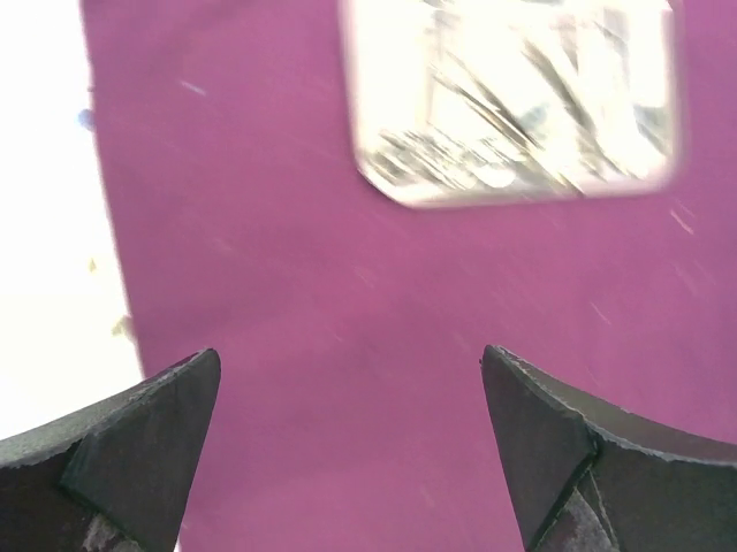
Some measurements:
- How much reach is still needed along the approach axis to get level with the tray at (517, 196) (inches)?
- ~7.1 inches
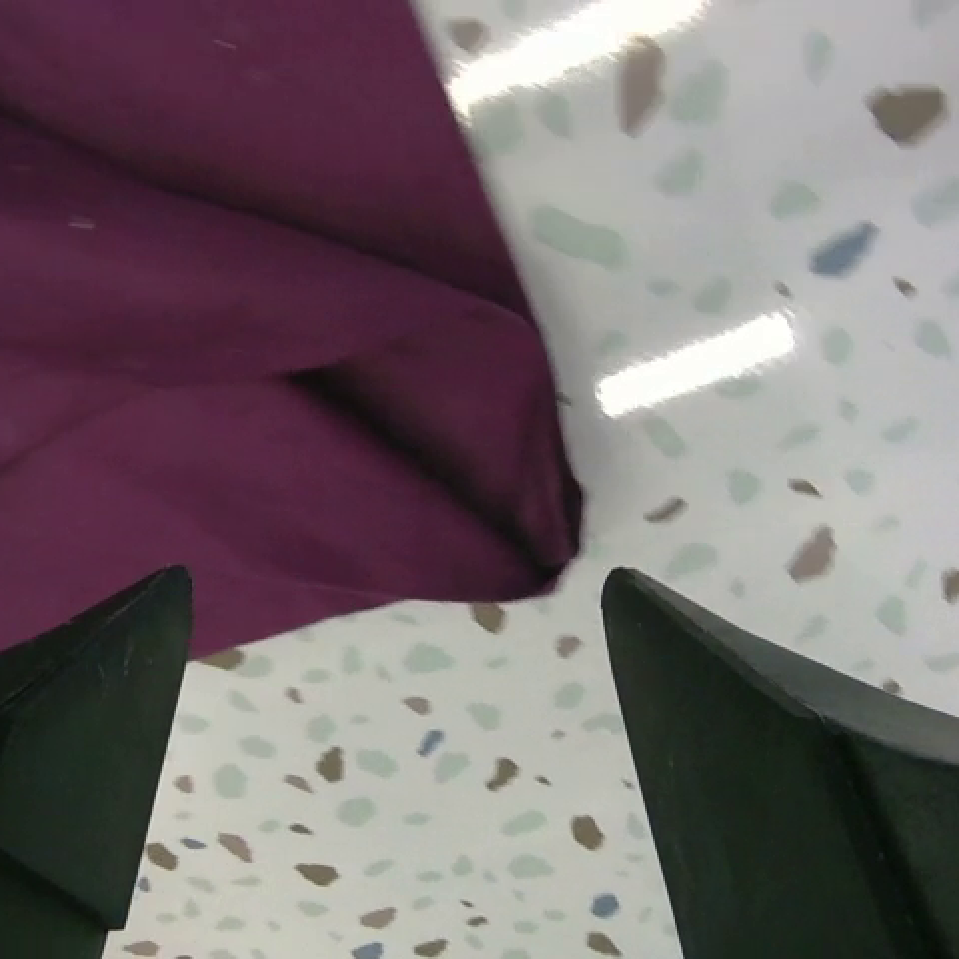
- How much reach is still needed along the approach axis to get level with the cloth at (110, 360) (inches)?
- ~4.4 inches
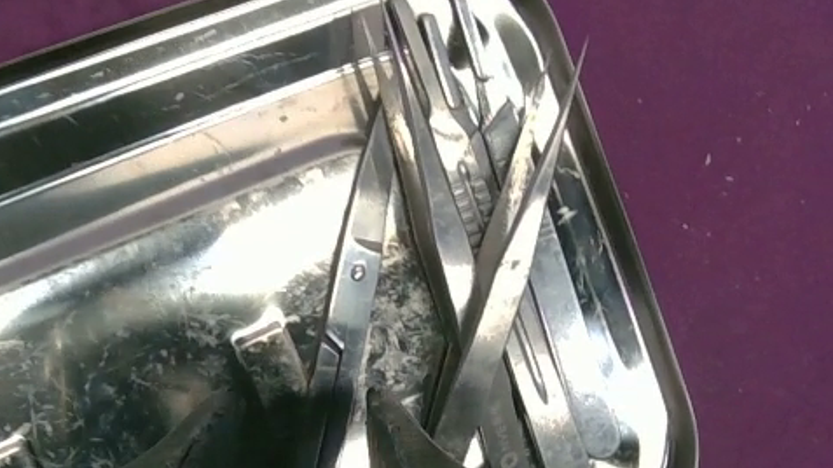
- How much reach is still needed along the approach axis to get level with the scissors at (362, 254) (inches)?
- ~1.3 inches
